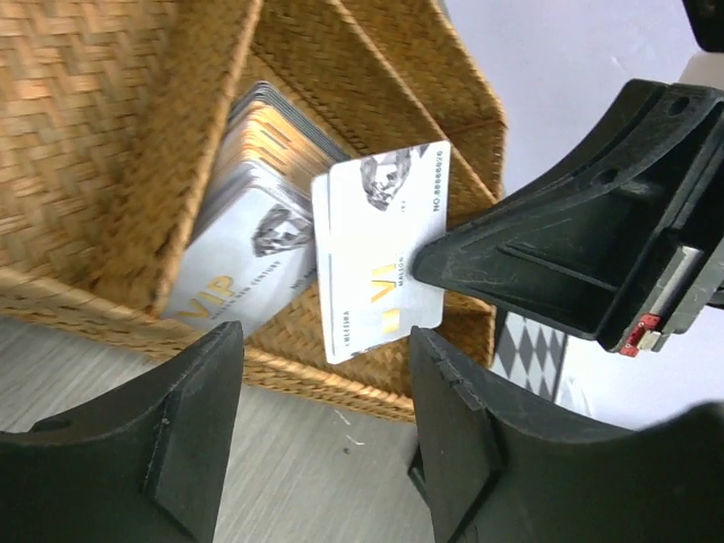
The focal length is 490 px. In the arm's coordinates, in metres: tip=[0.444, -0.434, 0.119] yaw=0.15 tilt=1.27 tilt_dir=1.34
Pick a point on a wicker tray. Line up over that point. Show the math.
Wicker tray: pixel (41, 108)
Spot straight below the gripper: (154, 346)
Gap right in the image ≈ -0.057 m
Gap up in the image ≈ 0.084 m
Image right, in the arm's axes = (cos(yaw), sin(yaw)) = (cos(0.15), sin(0.15)) = (0.989, 0.149)
Image up, in the arm's axes = (-sin(yaw), cos(yaw)) = (-0.149, 0.989)
Move = gap right × image right + gap up × image up = -0.057 × (0.989, 0.149) + 0.084 × (-0.149, 0.989) = (-0.069, 0.075) m
Goal = tip + move = (0.444, -0.434) + (-0.069, 0.075) = (0.375, -0.359) m
Distance to move = √((-0.069)² + 0.075²) = 0.102 m
Lined up already (within 0.02 m)? 0.102 ≥ 0.02, so no
